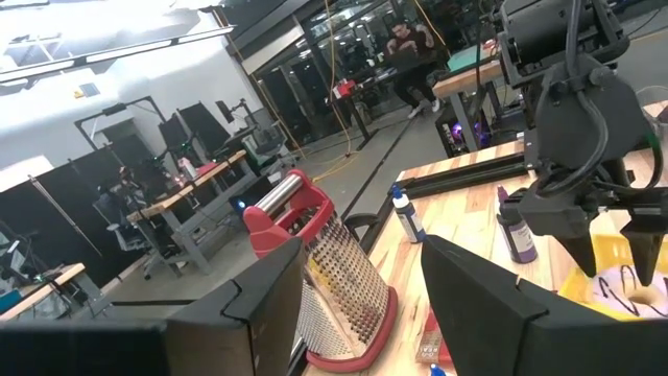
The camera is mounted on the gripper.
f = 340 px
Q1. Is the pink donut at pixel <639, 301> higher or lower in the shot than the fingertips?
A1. lower

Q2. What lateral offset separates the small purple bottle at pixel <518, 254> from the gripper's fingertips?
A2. 24.7 centimeters right

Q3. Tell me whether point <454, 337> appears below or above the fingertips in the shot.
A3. below

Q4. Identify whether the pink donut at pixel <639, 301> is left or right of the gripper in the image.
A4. right

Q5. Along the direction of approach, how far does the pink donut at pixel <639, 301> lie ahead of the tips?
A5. 16.9 centimeters

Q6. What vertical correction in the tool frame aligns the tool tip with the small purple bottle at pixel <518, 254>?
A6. 19.1 centimeters down

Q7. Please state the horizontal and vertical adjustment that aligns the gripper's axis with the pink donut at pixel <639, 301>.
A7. 27.9 centimeters right / 15.2 centimeters down

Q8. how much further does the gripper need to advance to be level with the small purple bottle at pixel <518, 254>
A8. 32.2 centimeters

